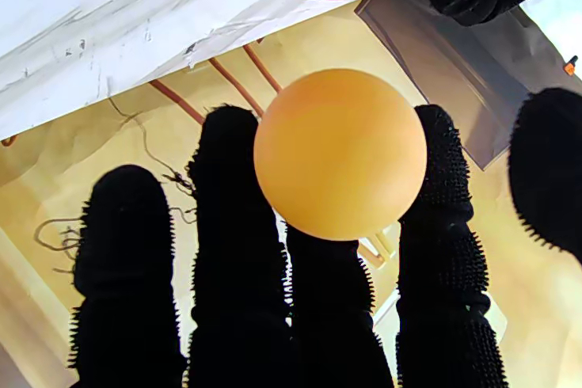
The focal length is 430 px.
Any idea how wide the orange ball at column 341, row 150 is, in millimetres? Roughly is fine. Digits only.
36
